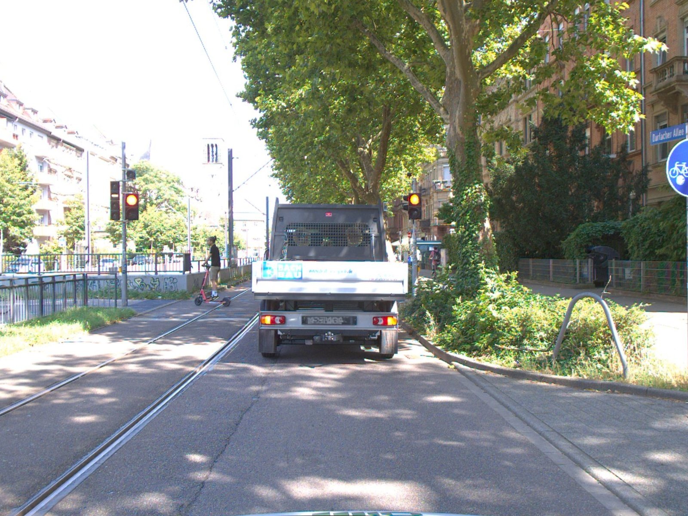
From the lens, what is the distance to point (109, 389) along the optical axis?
7.80 m

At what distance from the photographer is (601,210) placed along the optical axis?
95.5 feet

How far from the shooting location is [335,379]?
8.61 m

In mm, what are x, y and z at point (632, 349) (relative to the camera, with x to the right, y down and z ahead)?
(3407, 1031, 8289)

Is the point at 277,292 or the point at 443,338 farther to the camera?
the point at 443,338

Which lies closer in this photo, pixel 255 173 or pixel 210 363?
pixel 210 363

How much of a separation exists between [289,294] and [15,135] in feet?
229

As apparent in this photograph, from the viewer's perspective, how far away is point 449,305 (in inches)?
525

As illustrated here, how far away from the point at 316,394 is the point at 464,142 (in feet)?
27.8

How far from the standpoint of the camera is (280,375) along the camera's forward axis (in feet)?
29.0

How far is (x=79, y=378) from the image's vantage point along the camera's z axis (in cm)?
866

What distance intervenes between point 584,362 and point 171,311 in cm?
1276

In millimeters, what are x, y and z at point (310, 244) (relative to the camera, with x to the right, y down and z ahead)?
(-569, -223, 11615)

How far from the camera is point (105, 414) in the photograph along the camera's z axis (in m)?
6.66

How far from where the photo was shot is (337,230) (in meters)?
11.6

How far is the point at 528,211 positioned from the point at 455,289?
17359 mm

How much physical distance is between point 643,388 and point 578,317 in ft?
5.83

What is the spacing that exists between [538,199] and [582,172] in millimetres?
2088

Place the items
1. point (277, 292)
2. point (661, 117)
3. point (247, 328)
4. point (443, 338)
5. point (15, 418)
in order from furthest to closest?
point (661, 117) > point (247, 328) > point (443, 338) > point (277, 292) > point (15, 418)

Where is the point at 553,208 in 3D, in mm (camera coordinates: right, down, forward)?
(8447, -1898, 28160)

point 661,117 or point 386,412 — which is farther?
point 661,117

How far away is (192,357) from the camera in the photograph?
33.5ft

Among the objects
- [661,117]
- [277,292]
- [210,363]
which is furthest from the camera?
[661,117]
